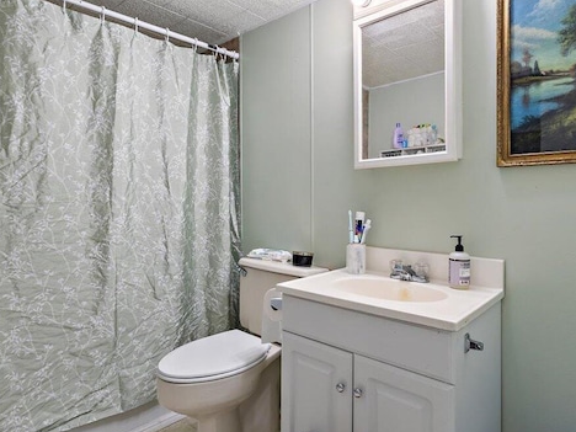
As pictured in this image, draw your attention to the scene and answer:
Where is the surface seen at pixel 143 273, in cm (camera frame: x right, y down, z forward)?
(-72, 28, 183)

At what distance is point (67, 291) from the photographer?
161cm

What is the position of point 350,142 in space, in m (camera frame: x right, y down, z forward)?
(0.29, -0.35, 1.70)

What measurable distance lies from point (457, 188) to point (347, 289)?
58cm

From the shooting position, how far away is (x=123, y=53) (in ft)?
5.66

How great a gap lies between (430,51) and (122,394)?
204cm

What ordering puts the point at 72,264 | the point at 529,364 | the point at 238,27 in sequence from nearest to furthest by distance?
the point at 529,364, the point at 72,264, the point at 238,27

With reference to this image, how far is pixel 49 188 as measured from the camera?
1.54 meters

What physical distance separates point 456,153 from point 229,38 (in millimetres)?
1608

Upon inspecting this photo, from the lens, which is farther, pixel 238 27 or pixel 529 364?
pixel 238 27

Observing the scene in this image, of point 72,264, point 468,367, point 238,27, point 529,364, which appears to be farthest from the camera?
point 238,27

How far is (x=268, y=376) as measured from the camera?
1.71m

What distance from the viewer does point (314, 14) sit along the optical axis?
1799 mm

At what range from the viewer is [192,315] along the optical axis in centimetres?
205

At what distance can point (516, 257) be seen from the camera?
1.28 meters

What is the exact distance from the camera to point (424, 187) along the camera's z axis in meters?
1.48

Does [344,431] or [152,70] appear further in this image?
[152,70]

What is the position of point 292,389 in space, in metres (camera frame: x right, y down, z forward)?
(0.02, 0.61, 1.32)

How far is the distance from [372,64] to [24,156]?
150 centimetres

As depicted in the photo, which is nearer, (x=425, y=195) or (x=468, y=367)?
(x=468, y=367)

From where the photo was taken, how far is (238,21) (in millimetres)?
2017

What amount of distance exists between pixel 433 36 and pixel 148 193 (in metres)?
1.46

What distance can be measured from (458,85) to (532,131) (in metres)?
0.30
